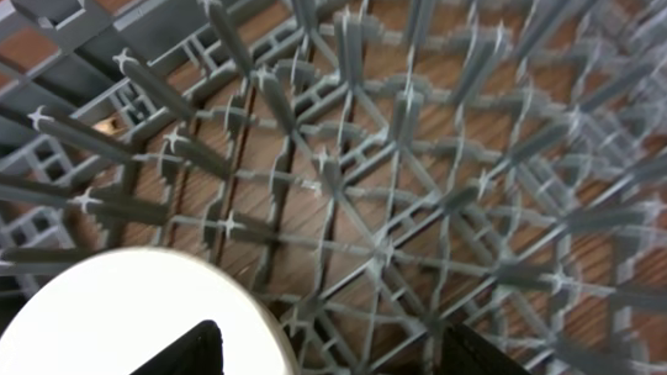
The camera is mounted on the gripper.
Query: So how far away from us is the surface at (615, 223) in this picture? In inches, please. Just the number.
Result: 10
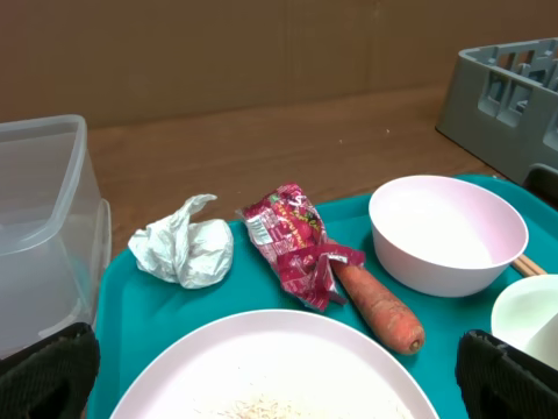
Query: So how far away from us is the surface at (349, 62) in this picture? In inches, please. Just the number.
Result: 24
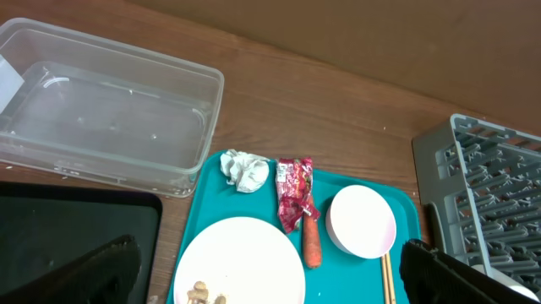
Query: So how far away from us is the surface at (343, 112) in this picture? In inches, please. Just the number.
Result: 24
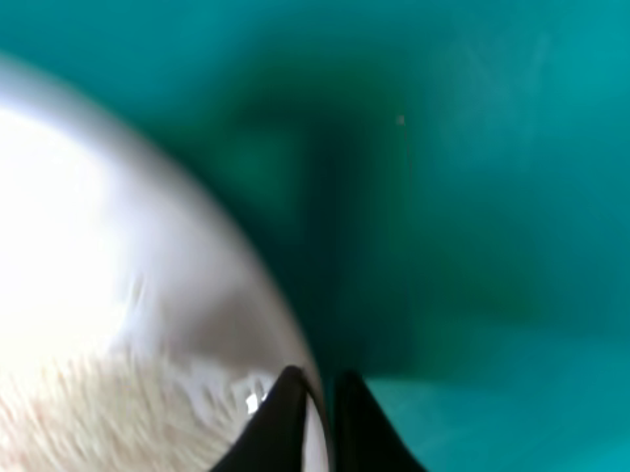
Query: So how far away from us is the surface at (13, 328) in this picture? In inches, please. Just the number.
Result: 4
